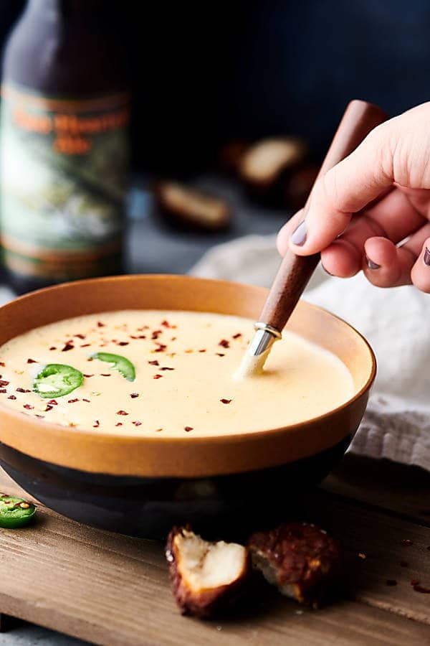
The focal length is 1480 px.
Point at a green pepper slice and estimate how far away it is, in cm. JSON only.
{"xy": [57, 380], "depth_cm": 58.7}
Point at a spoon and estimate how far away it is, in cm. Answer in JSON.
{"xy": [305, 265], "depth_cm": 61.3}
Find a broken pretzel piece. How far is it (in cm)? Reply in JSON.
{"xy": [297, 560], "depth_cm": 53.6}
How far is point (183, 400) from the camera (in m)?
0.57
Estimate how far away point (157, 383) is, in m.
0.59
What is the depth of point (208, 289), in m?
0.66
